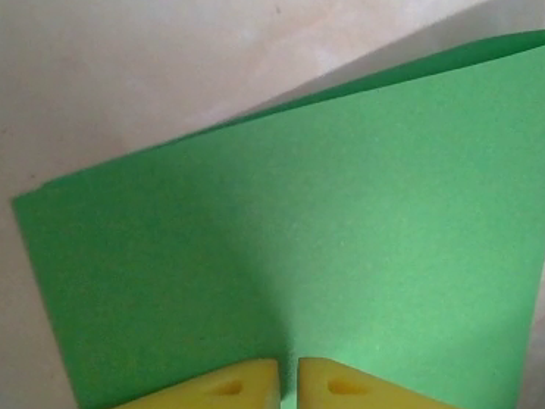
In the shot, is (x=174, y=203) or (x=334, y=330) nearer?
(x=174, y=203)

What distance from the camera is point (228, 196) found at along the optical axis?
0.075m

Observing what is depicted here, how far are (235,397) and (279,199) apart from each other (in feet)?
0.088

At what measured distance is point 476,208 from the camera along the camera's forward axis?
0.109m

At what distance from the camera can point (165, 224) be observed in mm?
71

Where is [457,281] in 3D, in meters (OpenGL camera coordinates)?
(0.037, -0.015, -0.115)

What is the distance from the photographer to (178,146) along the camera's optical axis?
0.068 m

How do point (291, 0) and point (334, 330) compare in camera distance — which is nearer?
point (291, 0)

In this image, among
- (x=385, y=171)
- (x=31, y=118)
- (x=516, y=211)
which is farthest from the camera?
(x=516, y=211)

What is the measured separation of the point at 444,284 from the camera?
11.3 cm

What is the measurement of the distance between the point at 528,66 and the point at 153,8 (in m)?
0.072

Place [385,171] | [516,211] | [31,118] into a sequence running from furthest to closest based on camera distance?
[516,211] > [385,171] > [31,118]

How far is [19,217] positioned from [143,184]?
0.54 inches

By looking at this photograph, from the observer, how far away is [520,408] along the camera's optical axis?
17.1 cm

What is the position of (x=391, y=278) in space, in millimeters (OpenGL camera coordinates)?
(21, -13, -102)

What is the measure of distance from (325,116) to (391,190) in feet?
0.067

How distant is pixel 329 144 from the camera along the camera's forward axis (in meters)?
0.082

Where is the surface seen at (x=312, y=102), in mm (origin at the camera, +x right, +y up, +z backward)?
(5, 14, -78)

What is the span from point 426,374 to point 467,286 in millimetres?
21

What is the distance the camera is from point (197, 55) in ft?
0.219

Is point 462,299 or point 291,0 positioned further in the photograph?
point 462,299

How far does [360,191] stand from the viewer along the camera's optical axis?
8.9cm

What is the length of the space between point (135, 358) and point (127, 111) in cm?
3.2
